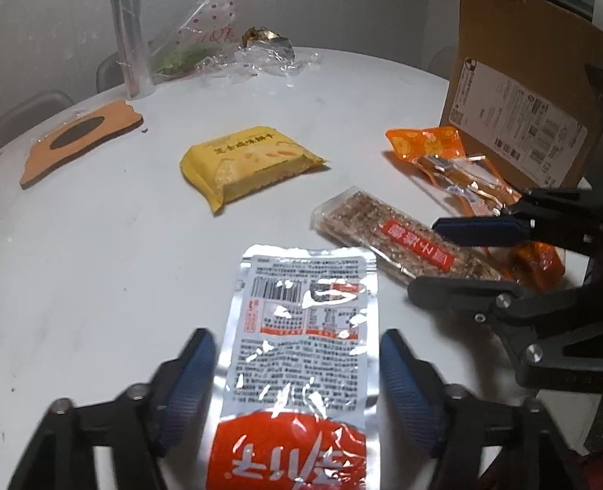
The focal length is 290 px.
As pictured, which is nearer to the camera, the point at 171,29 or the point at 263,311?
the point at 263,311

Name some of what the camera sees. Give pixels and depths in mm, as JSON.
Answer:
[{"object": "white round table", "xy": [85, 245], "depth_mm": 165}]

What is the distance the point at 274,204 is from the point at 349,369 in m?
0.119

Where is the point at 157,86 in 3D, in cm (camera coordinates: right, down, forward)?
(-27.0, -30.4, 44.6)

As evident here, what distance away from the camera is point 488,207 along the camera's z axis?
0.184 meters

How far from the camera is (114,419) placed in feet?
0.191

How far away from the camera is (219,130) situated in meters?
0.278

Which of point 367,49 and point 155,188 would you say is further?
point 367,49

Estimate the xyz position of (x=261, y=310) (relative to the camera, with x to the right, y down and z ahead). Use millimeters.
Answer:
(-19, 31, 134)

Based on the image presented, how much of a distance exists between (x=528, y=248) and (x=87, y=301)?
279 millimetres

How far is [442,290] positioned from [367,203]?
0.244 ft

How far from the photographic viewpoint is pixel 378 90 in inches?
15.56

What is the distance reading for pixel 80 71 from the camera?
660 mm

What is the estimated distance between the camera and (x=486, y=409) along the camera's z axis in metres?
0.065

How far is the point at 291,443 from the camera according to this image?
0.090 meters

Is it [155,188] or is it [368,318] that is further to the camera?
[155,188]

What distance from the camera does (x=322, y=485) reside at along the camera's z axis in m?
0.078

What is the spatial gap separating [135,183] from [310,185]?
14.7cm
